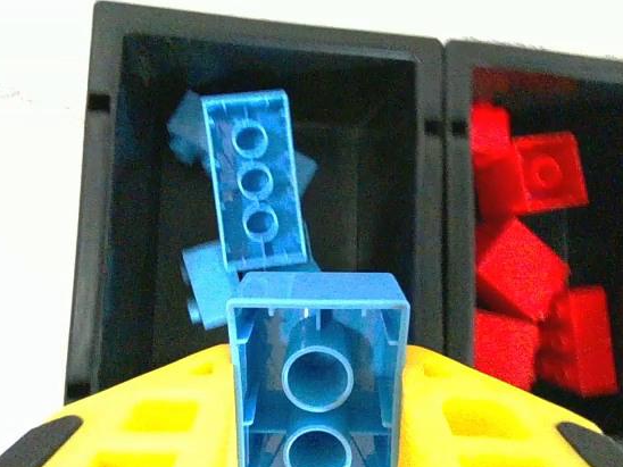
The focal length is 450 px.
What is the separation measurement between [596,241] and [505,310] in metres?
0.06

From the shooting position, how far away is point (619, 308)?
20.9 centimetres

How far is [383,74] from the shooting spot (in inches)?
6.69

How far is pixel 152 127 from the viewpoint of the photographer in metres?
0.19

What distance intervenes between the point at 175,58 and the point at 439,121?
9.8 centimetres

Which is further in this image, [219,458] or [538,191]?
[538,191]

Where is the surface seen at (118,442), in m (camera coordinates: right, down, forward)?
(-0.026, 0.028, 0.059)

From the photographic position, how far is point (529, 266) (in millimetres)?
208

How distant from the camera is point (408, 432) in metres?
0.06

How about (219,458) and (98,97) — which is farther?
(98,97)

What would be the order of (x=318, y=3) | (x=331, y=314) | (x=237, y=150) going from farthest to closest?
1. (x=318, y=3)
2. (x=237, y=150)
3. (x=331, y=314)

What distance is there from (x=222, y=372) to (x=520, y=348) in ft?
0.56

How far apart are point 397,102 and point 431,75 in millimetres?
21

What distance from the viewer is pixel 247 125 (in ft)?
0.55

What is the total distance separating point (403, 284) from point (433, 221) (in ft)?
0.09

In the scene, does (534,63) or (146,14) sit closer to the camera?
(146,14)

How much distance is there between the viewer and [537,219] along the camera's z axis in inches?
9.57

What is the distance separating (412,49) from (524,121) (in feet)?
0.28

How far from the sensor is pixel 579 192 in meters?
0.20

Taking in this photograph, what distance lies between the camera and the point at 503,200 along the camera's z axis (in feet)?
0.69

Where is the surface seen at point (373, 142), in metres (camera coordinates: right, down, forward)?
(0.030, -0.044, 0.215)

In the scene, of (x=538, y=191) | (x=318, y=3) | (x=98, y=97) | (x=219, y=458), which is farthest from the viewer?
(x=318, y=3)

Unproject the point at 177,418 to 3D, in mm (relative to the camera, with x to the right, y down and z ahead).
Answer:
(-22, 30, 72)
